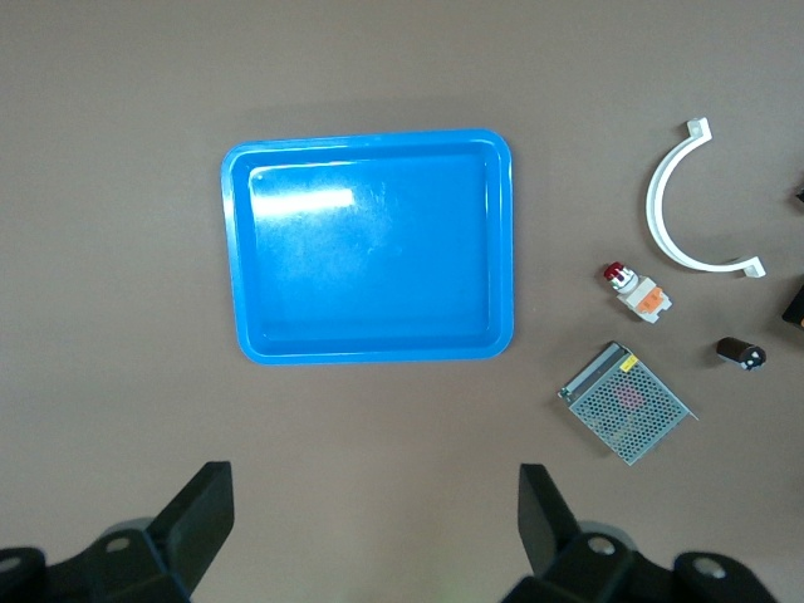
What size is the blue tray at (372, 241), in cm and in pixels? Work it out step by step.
Actual size ≈ 33.6 cm
Edges: (230, 255), (512, 242)
Size in pixels = √((512 - 230)² + (255 - 242)²) = 282 px
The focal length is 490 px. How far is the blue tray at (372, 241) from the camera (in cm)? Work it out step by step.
Depth = focal length × actual size / size in pixels = 490 × 33.6 / 282 = 58.4 cm
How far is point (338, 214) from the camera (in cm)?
59.2
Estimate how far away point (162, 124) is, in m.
0.58
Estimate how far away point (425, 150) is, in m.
0.56
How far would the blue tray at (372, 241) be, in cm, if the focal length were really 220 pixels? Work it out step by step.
Depth = focal length × actual size / size in pixels = 220 × 33.6 / 282 = 26.2 cm
